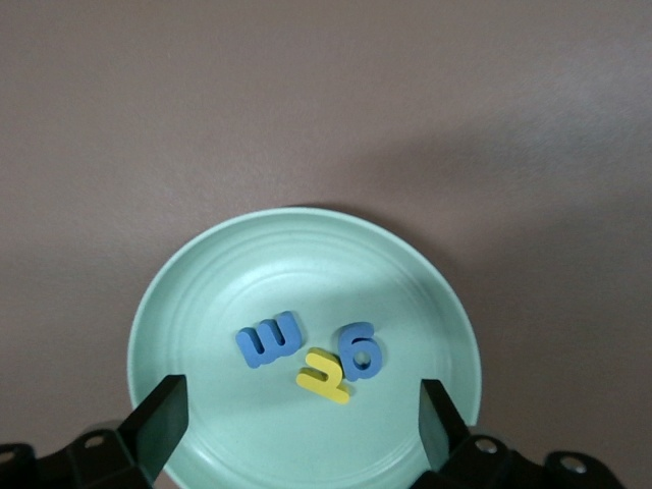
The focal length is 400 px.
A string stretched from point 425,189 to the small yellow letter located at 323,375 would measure twelve centimetres.
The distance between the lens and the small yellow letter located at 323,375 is twenty-four centimetres.
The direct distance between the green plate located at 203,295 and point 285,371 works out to seven centimetres.
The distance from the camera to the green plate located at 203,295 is twenty-four centimetres.
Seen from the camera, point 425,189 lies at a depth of twenty-three centimetres.
